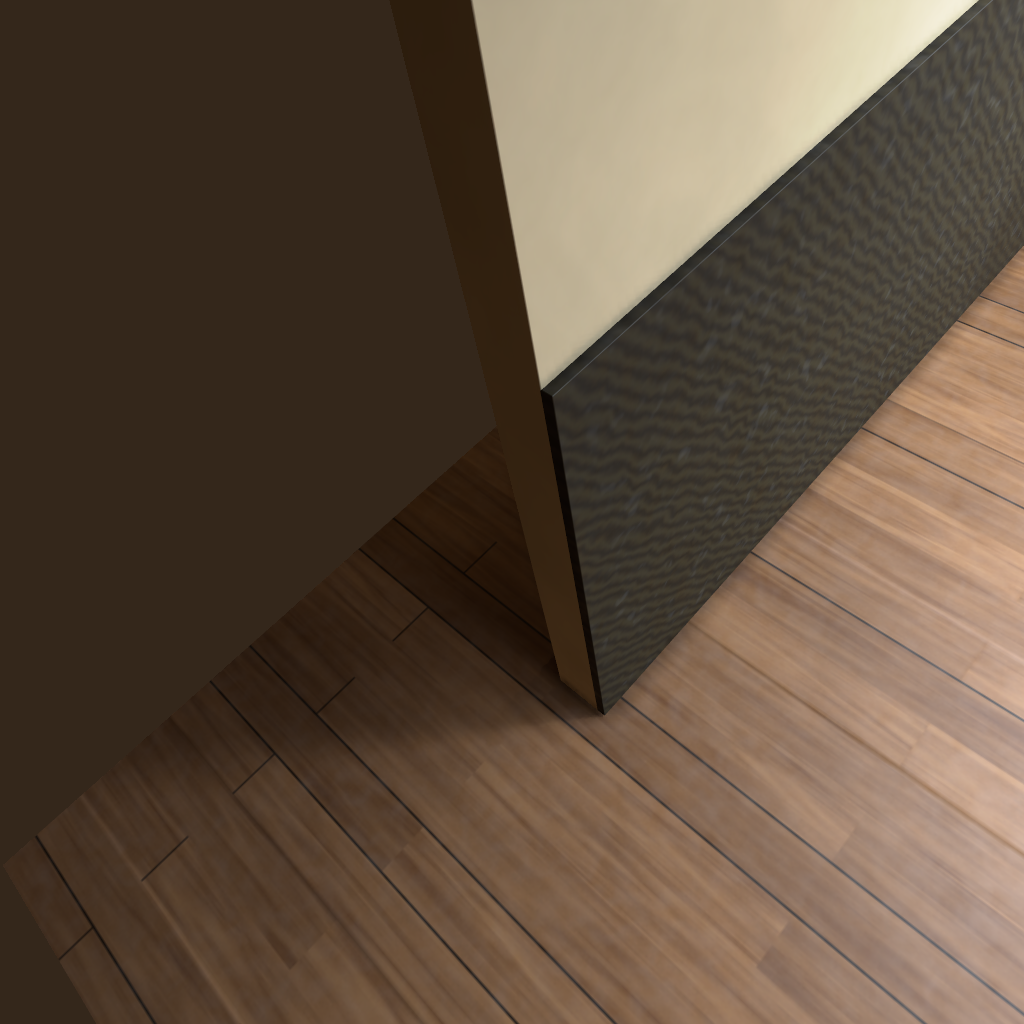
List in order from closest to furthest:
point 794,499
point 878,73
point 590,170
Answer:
point 590,170
point 878,73
point 794,499

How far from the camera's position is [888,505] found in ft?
7.200

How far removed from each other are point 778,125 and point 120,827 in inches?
79.19

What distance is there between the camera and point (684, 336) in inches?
50.48

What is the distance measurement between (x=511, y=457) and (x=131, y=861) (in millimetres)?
1401

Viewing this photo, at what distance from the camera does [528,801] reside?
1898mm

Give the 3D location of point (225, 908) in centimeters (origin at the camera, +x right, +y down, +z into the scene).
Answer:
(-63.1, 87.4, 186.3)

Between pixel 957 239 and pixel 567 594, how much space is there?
138.5cm

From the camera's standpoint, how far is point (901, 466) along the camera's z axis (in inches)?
88.86

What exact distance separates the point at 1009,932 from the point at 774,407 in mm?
1106

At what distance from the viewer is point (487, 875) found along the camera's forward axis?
5.972 ft

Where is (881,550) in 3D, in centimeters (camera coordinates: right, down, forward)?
(92.8, 9.7, 212.3)

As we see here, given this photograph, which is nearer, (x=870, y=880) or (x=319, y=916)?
(x=870, y=880)

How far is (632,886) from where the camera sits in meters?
1.764

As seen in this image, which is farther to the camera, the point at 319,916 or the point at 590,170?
the point at 319,916

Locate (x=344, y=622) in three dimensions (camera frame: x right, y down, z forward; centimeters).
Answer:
(-44.4, 29.3, 224.0)

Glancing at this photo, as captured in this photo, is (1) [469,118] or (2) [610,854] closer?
(1) [469,118]

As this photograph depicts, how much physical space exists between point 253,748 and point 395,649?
416 millimetres

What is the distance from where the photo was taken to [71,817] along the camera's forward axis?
2041 millimetres

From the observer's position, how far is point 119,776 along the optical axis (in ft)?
6.835

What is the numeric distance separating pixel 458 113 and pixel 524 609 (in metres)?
1.494

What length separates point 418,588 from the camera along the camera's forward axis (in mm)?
2266

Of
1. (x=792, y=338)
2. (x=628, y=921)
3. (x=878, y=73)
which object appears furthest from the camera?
(x=628, y=921)
